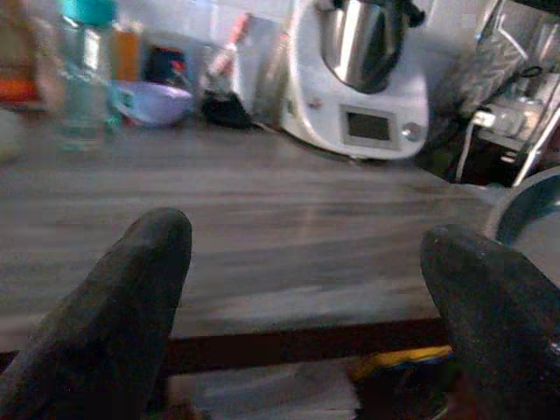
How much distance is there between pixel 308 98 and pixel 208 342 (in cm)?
50.8

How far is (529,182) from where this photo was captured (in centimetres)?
22.2

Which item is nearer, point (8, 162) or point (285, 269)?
point (285, 269)

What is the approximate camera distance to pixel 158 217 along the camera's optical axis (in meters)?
0.091

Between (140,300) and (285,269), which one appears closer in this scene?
(140,300)

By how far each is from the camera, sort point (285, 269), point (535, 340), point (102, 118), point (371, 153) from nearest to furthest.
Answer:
point (535, 340) → point (285, 269) → point (102, 118) → point (371, 153)

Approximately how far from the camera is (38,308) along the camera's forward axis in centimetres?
20.2

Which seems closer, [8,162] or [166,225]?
[166,225]

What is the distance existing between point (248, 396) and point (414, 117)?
63.3cm

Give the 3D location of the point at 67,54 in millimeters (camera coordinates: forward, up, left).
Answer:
(440, 195, 271)

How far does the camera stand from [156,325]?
77mm

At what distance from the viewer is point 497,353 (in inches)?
2.68

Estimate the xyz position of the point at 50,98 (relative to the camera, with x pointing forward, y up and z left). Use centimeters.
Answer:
(43.9, 14.0, 29.2)

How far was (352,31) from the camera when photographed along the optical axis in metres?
0.647

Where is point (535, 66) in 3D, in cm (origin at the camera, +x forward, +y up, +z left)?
(76.5, 31.2, -54.6)

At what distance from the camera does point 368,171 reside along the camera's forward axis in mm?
605

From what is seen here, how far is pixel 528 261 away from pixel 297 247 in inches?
9.81

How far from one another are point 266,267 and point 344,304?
67mm

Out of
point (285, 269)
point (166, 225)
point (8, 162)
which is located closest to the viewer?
point (166, 225)

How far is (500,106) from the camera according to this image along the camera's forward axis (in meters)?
0.809

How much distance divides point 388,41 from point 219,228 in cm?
50.5

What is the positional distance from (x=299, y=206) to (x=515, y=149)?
1.970ft

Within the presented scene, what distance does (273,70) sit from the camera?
0.799 m
